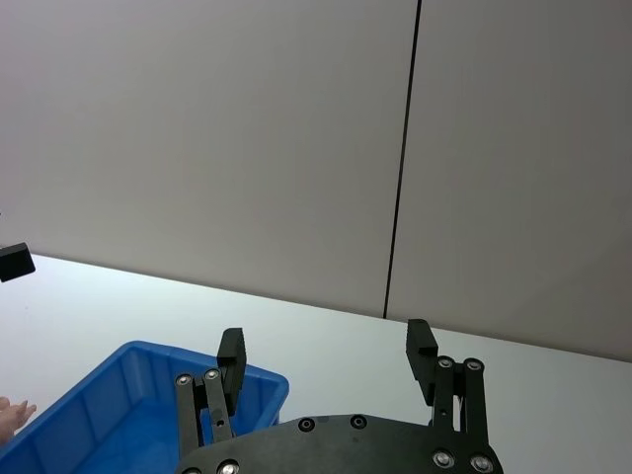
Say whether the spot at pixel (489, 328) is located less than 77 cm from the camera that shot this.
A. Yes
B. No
A. Yes
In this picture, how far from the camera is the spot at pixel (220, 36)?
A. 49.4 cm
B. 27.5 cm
A. 49.4 cm
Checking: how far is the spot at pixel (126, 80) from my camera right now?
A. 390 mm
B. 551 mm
B. 551 mm
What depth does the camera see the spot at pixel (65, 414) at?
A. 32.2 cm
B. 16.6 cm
A. 32.2 cm
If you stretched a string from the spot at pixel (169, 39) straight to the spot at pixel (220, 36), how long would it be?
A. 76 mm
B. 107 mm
A. 76 mm
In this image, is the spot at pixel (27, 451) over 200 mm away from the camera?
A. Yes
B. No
A. Yes
